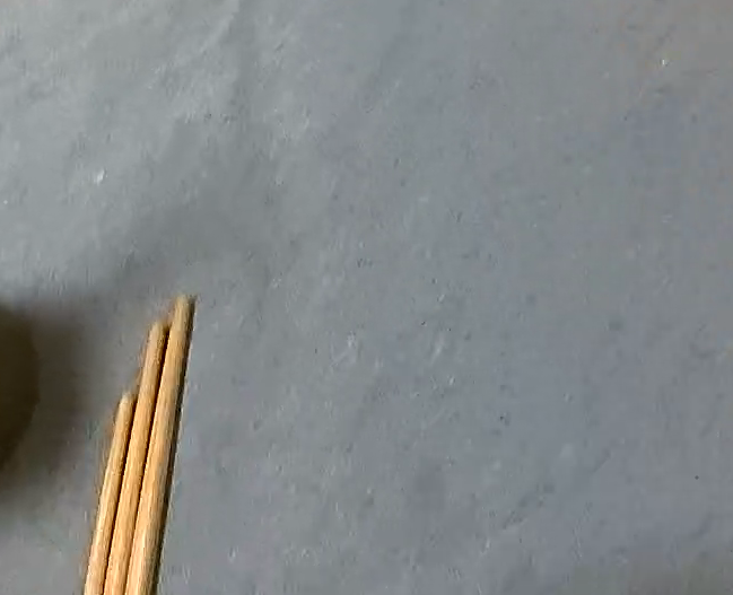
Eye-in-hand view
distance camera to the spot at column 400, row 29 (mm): 261
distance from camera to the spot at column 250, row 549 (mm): 182
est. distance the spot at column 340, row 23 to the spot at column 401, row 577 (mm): 208
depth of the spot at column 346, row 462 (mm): 190
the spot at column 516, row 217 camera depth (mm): 218
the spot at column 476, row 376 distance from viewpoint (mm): 197
